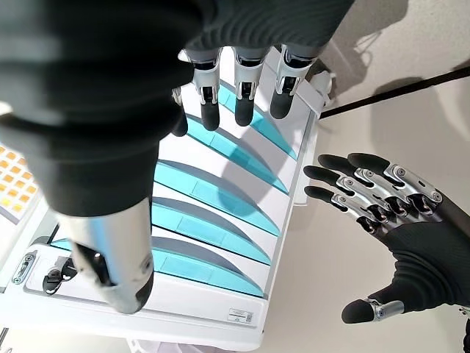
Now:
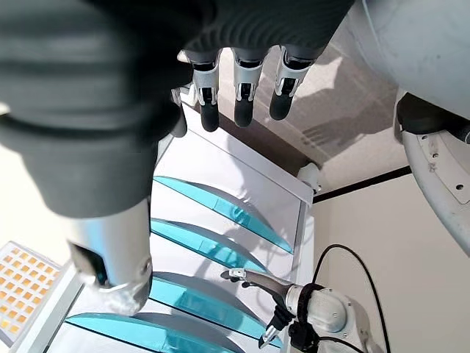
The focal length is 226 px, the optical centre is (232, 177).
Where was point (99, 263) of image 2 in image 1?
on the gripper
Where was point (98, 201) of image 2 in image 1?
on the gripper
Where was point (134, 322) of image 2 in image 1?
hidden
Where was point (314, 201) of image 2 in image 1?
[316, 118]
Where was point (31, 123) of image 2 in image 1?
on the gripper
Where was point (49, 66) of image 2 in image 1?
on the gripper
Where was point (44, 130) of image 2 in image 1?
on the gripper
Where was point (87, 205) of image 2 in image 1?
on the gripper
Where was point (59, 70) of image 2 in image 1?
on the gripper
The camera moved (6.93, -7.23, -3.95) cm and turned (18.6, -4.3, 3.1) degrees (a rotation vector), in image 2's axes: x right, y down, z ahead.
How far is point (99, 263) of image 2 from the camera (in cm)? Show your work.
Same point in image 1: it moves with the camera, so can't triangulate
Estimated depth ≈ 6.5 cm
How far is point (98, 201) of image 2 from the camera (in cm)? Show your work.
Same point in image 1: it moves with the camera, so can't triangulate
Estimated depth ≈ 5.4 cm
